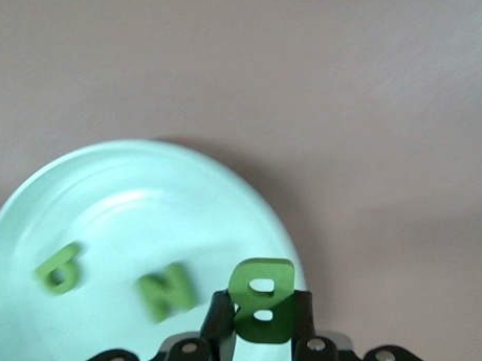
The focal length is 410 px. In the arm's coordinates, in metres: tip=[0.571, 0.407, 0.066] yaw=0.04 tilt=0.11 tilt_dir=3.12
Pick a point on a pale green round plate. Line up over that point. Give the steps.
Pale green round plate: at (25, 225)
Where the gripper would land: (263, 311)
Gap right in the picture: about -0.162 m
Gap up in the picture: about 0.014 m
Picture right, in the arm's axes = (cos(yaw), sin(yaw)) = (cos(0.04), sin(0.04)) = (0.999, 0.040)
Picture up, in the arm's axes = (-sin(yaw), cos(yaw)) = (-0.040, 0.999)
Move = gap right * picture right + gap up * picture up = -0.162 * (0.999, 0.040) + 0.014 * (-0.040, 0.999) = (-0.162, 0.008) m
Target = tip + move = (0.571, 0.407) + (-0.162, 0.008) = (0.409, 0.415) m
Distance to move = sqrt((-0.162)^2 + 0.008^2) = 0.162 m
Lined up already (within 0.02 m)? 0.162 >= 0.02, so no
